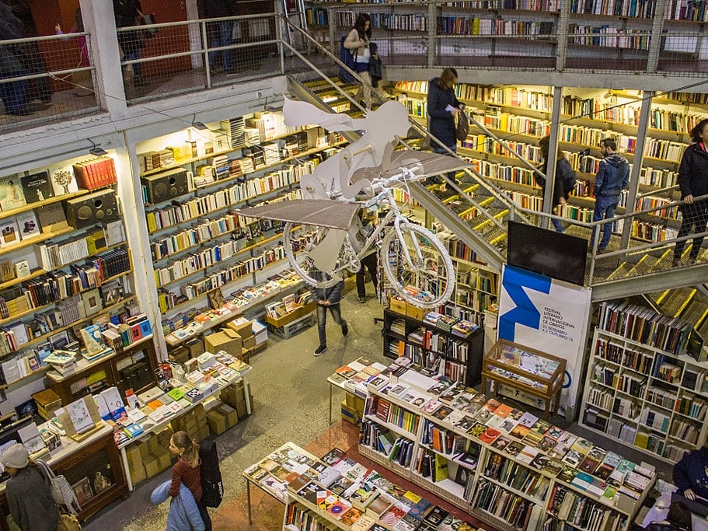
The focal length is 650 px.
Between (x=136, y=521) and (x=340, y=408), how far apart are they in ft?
8.57

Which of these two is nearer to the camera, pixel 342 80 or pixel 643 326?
pixel 643 326

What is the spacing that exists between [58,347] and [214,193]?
284cm

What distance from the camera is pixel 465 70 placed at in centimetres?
879

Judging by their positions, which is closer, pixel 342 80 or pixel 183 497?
pixel 183 497

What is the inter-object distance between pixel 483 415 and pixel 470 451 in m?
0.38

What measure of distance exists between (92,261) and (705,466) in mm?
6920

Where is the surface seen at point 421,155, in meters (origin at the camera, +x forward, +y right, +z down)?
(5.14, 0.53, -0.87)

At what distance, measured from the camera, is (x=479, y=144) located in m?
10.5

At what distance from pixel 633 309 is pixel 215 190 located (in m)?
5.71

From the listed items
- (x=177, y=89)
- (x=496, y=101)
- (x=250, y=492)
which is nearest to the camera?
(x=250, y=492)

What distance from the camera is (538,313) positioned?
765cm

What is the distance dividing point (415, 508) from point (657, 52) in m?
5.56

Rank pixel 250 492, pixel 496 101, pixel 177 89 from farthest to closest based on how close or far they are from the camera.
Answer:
pixel 496 101
pixel 177 89
pixel 250 492

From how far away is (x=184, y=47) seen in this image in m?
9.45

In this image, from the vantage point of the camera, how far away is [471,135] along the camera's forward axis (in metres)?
10.5

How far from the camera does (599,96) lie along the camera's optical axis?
9.26m

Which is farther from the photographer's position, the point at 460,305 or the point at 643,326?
the point at 460,305

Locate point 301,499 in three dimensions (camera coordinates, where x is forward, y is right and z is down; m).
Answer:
(5.81, -0.47, 2.07)

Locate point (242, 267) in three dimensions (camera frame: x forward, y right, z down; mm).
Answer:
(9751, -1659, 34)

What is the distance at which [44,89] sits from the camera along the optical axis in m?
7.44

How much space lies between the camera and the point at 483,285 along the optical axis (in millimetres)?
9264

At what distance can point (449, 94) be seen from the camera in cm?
772
